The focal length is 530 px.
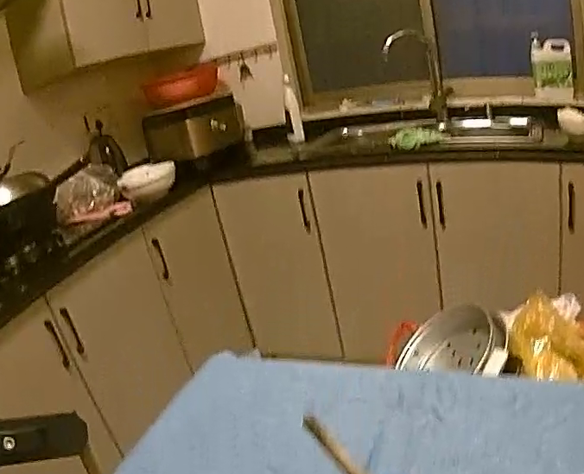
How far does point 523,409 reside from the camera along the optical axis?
19.60 inches

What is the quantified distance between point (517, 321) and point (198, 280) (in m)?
1.092

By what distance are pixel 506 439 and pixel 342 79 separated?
73.33 inches

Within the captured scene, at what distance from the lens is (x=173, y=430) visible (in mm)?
592

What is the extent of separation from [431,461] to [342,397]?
0.491ft

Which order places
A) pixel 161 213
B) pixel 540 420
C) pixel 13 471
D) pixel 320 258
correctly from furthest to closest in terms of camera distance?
1. pixel 320 258
2. pixel 161 213
3. pixel 13 471
4. pixel 540 420

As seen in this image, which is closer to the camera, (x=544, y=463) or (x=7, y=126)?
(x=544, y=463)

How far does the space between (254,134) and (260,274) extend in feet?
2.294

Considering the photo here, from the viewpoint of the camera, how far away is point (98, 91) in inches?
78.86

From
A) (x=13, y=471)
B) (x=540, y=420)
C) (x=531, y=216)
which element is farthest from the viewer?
(x=531, y=216)

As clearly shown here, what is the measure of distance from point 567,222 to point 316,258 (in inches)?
30.86

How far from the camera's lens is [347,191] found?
1.581m

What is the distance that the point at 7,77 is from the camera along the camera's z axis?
1.621 m

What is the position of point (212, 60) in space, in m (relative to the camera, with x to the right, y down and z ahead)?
(-0.347, -0.781, 2.201)

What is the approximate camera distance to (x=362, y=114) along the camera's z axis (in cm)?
202.0

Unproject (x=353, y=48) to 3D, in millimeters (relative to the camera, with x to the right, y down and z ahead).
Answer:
(221, -774, 2049)

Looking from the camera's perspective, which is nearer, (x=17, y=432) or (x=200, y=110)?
(x=17, y=432)

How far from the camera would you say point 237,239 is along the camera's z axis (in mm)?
1814

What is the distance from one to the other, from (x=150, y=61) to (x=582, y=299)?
195.2 cm

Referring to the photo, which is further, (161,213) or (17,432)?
(161,213)

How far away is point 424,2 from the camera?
184.4cm

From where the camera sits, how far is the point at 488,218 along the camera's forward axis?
4.701 feet

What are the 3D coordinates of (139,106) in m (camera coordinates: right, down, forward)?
(-0.653, -0.593, 2.201)
